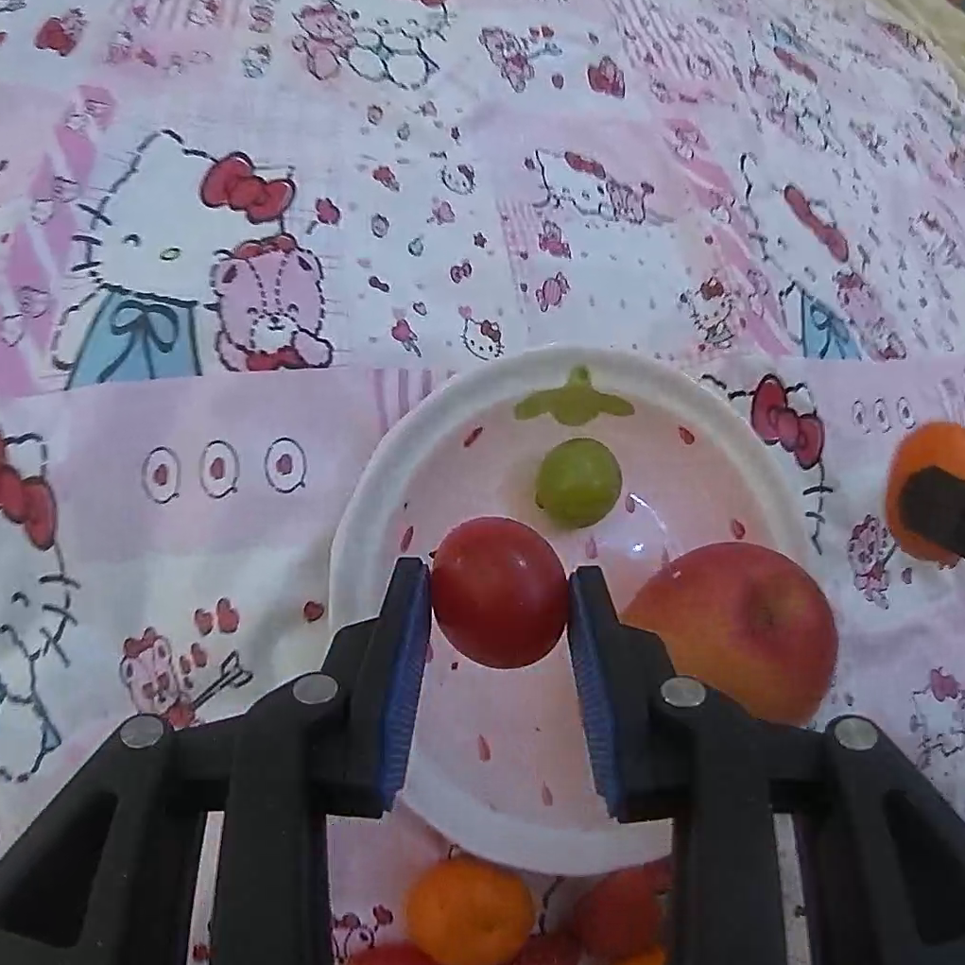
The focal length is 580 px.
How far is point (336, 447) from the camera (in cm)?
19.4
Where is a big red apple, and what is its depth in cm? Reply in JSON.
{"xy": [741, 618], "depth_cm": 16.1}
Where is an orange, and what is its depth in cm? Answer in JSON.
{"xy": [469, 908], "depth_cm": 13.8}
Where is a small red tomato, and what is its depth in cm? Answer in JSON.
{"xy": [494, 579], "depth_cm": 11.3}
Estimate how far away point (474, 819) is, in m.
0.159
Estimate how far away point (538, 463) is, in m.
0.226
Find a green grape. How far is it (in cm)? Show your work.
Location: (578, 481)
Endpoints: (549, 514), (608, 449)
Span in pixels = √((608 - 549)² + (514 - 449)²) = 88 px
Actual span ≈ 3.3 cm
Distance = focal length × actual span / span in pixels = 580 × 3.3 / 88 = 21.8 cm
